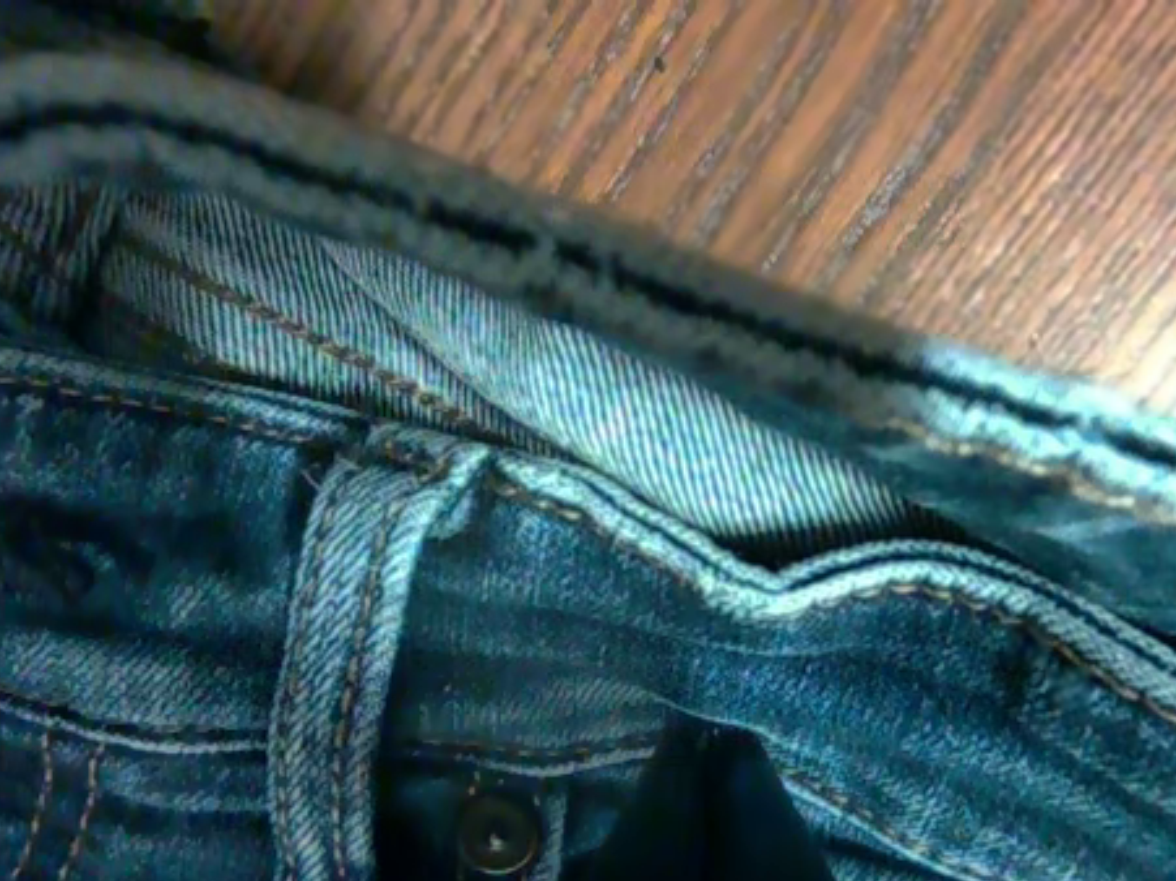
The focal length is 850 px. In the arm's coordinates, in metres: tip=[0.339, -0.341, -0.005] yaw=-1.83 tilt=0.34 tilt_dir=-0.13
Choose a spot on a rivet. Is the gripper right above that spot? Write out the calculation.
Rivet: at (499, 835)
Spot straight below the gripper: (707, 759)
Gap right in the picture ~ -0.025 m
Gap up in the picture ~ -0.011 m
Picture right, in the arm's axes = (cos(yaw), sin(yaw)) = (cos(-1.83), sin(-1.83)) = (-0.256, -0.967)
Picture up, in the arm's axes = (-sin(yaw), cos(yaw)) = (0.967, -0.256)
Move = gap right * picture right + gap up * picture up = -0.025 * (-0.256, -0.967) + (-0.011) * (0.967, -0.256) = (-0.004, 0.027) m
New position = tip + move = (0.339, -0.341) + (-0.004, 0.027) = (0.335, -0.314) m
Length of the move = sqrt((-0.004)**2 + 0.027**2) = 0.027 m
Lined up (within 0.02 m)? 0.027 >= 0.02, so no
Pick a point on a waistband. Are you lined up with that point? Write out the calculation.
Waistband: at (741, 587)
Spot straight below the gripper: (707, 759)
Gap right in the picture ~ 0.004 m
Gap up in the picture ~ 0.022 m
Picture right, in the arm's axes = (cos(yaw), sin(yaw)) = (cos(-1.83), sin(-1.83)) = (-0.256, -0.967)
Picture up, in the arm's axes = (-sin(yaw), cos(yaw)) = (0.967, -0.256)
Move = gap right * picture right + gap up * picture up = 0.004 * (-0.256, -0.967) + 0.022 * (0.967, -0.256) = (0.020, -0.009) m
New position = tip + move = (0.339, -0.341) + (0.020, -0.009) = (0.359, -0.350) m
Length of the move = sqrt(0.020**2 + (-0.009)**2) = 0.022 m
Lined up (within 0.02 m)? 0.022 >= 0.02, so no
